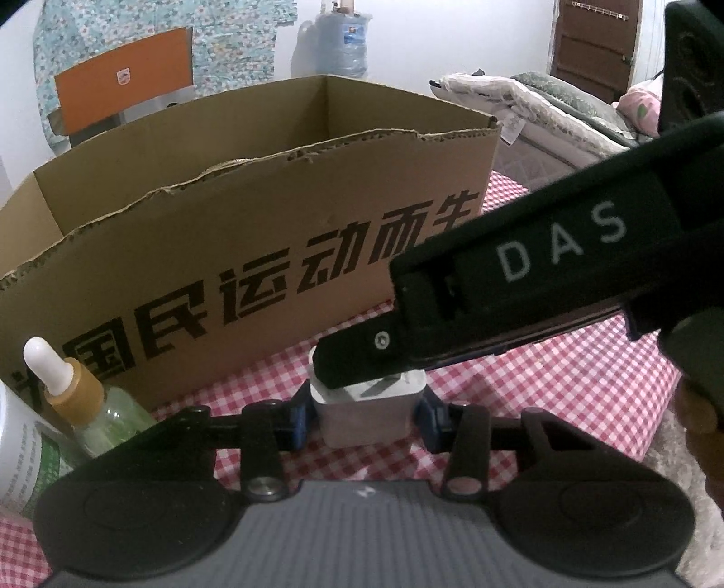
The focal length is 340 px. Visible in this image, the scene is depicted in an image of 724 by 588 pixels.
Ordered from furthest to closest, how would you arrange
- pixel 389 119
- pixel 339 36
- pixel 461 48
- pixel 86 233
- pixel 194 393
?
pixel 461 48
pixel 339 36
pixel 389 119
pixel 194 393
pixel 86 233

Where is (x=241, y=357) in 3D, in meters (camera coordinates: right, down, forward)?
(-0.065, 0.025, 0.167)

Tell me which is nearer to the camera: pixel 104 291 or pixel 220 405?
pixel 104 291

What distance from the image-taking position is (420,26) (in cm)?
149.9

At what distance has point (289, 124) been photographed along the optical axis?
0.987 feet

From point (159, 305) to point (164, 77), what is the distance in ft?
3.548

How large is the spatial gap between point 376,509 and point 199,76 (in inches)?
74.25

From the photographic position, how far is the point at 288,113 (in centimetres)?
29.3

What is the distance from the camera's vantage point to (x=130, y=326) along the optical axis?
0.114 meters

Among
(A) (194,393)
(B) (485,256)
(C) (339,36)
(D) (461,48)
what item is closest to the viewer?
(B) (485,256)

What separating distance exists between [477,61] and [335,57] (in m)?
1.137

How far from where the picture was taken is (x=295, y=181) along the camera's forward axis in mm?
120

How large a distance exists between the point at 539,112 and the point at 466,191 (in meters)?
0.498

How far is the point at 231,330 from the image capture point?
0.498 ft

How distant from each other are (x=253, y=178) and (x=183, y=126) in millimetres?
220

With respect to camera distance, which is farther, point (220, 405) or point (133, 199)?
point (133, 199)

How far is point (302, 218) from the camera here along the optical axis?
0.134 metres

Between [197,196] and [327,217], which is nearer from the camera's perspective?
[197,196]

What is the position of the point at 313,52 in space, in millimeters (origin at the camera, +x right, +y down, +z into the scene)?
(-287, -1371, 1420)

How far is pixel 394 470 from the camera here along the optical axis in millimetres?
140

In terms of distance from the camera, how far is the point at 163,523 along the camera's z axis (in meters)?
0.043

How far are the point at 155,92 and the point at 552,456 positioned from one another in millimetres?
1202

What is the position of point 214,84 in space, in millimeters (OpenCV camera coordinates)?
(-775, -1138, 1319)
